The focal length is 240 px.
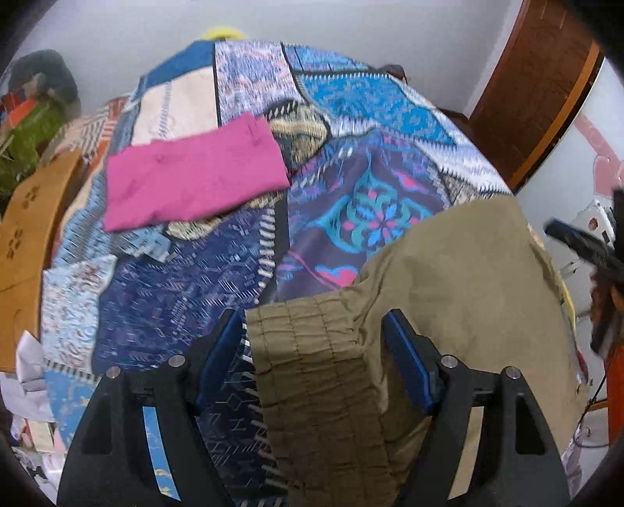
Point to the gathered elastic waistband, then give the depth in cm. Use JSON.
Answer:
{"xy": [312, 351], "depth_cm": 10.4}

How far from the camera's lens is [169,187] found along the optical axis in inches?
10.35

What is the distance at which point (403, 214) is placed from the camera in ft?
0.646

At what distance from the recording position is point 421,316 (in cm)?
12.6

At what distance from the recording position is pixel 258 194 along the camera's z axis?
0.861 ft

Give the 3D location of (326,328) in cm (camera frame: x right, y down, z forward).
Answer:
(0.7, 3.7, 11.2)

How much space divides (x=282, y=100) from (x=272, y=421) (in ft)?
1.322

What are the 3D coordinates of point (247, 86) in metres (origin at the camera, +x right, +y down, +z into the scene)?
(-0.119, -0.298, 0.348)

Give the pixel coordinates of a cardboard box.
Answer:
(27,230)

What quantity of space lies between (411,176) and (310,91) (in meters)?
0.304

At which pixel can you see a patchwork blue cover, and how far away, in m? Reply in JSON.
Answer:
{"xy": [187, 280], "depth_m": 0.189}

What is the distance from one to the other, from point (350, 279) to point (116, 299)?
0.698 ft

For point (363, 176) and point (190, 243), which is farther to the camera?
point (190, 243)

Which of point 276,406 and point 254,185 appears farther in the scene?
point 254,185

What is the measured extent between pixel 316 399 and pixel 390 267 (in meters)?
0.087

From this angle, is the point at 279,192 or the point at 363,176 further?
the point at 279,192

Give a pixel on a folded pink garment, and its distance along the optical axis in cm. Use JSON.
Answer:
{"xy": [195, 179], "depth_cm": 27.4}

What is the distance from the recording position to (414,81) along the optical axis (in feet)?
4.400

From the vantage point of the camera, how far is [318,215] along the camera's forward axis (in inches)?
6.95

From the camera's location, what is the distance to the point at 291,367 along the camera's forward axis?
0.098 metres

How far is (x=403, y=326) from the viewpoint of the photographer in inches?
3.67
